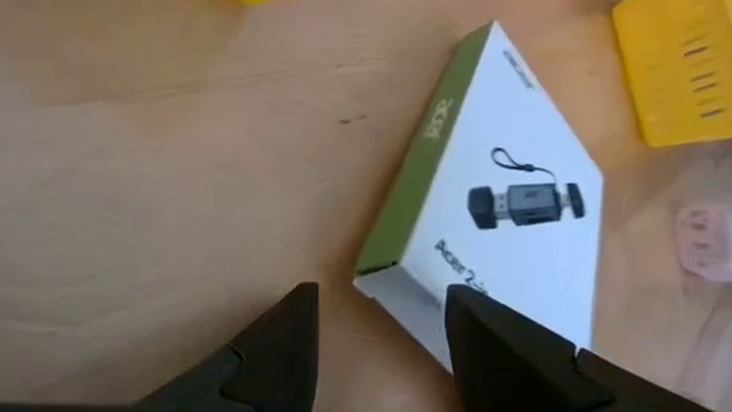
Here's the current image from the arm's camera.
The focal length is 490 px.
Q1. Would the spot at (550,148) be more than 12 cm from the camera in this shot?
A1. yes

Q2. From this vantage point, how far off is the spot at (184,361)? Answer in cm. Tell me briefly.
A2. Seen from the camera, the spot at (184,361) lies at a depth of 9 cm.

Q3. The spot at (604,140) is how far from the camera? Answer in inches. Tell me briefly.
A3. From the lens, the spot at (604,140) is about 11 in away.

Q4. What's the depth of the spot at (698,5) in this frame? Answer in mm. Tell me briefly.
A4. Along the camera's viewing axis, the spot at (698,5) is 281 mm out.

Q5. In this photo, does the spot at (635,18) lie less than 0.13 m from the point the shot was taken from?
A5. no

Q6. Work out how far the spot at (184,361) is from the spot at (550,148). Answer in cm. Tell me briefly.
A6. The 3D distance between the spot at (184,361) and the spot at (550,148) comes to 14 cm.

